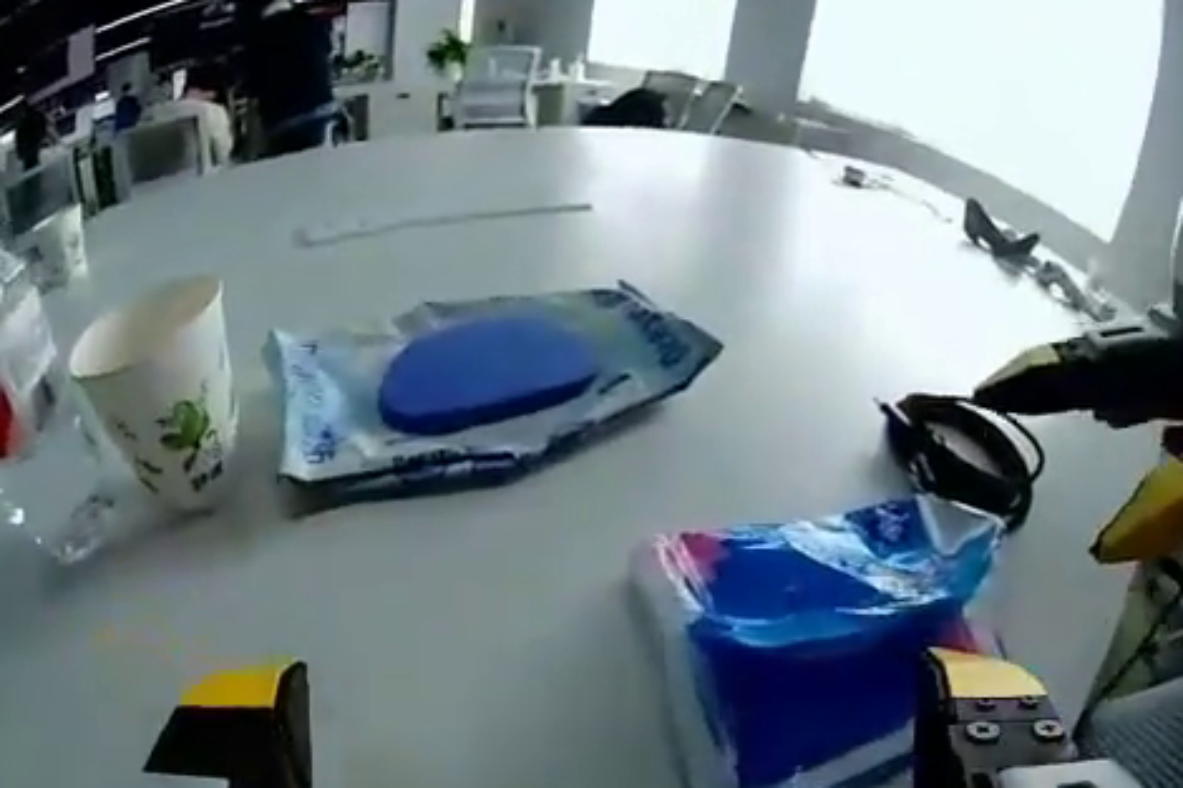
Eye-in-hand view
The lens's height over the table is 16 cm.
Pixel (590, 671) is 0 cm above the table.
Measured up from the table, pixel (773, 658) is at 4 cm.
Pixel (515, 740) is 0 cm above the table.
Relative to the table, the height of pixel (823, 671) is 3 cm.
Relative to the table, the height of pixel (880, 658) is 3 cm.
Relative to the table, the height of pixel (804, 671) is 3 cm.
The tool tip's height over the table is 4 cm.
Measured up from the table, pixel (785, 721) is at 2 cm.
